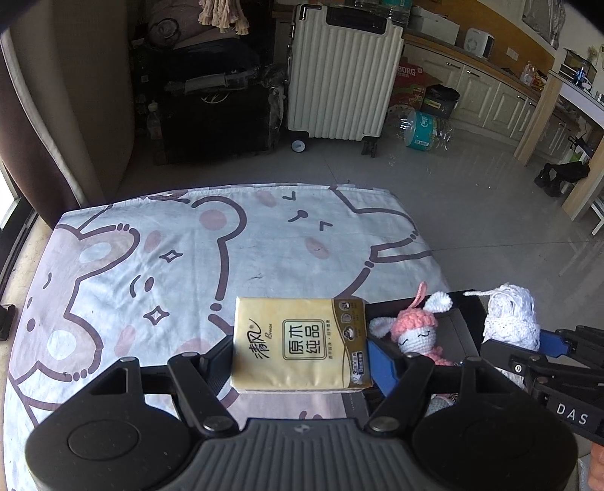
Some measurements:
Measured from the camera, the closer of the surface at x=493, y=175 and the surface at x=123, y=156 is the surface at x=123, y=156.
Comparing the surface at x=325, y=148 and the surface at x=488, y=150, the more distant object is the surface at x=488, y=150.
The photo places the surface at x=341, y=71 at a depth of 71.3 cm.
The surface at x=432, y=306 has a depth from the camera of 30.1 cm.
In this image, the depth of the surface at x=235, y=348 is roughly 13.4 cm.
